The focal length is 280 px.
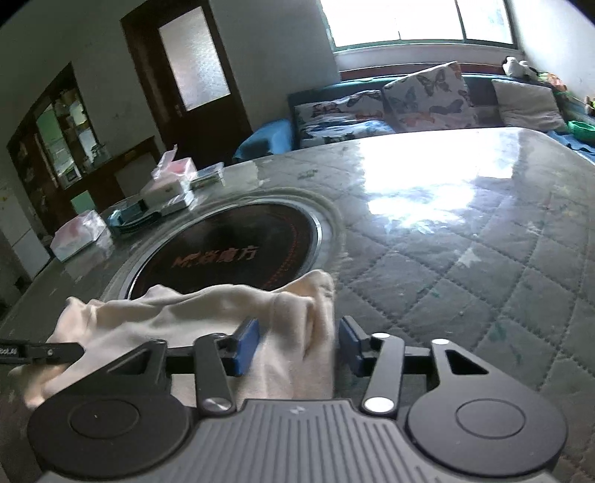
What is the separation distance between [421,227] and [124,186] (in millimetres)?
2819

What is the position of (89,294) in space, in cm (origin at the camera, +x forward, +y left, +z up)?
(30.9, 29.9, -5.4)

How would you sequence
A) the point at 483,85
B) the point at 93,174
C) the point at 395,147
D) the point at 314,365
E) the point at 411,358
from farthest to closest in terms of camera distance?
the point at 93,174 > the point at 483,85 > the point at 395,147 > the point at 314,365 > the point at 411,358

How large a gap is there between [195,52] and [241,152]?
162.9 centimetres

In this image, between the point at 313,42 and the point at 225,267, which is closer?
the point at 225,267

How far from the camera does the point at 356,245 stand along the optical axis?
24.0 cm

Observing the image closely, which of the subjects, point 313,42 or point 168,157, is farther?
point 313,42

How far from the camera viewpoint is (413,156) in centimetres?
37.2

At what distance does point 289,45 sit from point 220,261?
81.57 inches

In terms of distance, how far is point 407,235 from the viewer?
0.23 m

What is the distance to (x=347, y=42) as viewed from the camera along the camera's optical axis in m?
2.06

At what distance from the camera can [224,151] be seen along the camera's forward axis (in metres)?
2.38

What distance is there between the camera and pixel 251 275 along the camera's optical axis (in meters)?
0.25

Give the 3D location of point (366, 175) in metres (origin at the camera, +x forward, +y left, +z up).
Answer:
(0.351, -0.092, 0.109)

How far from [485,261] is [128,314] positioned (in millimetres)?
293

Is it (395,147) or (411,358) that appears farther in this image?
(395,147)

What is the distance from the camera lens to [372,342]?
95 millimetres

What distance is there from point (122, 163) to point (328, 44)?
190.1 cm

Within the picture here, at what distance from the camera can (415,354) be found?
0.08m

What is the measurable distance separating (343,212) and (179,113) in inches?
105.29

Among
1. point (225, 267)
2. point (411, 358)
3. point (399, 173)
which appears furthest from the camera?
point (399, 173)

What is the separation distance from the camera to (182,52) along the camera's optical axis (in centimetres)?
190.8

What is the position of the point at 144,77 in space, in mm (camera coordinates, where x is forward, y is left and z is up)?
(1823, 1399, 1640)
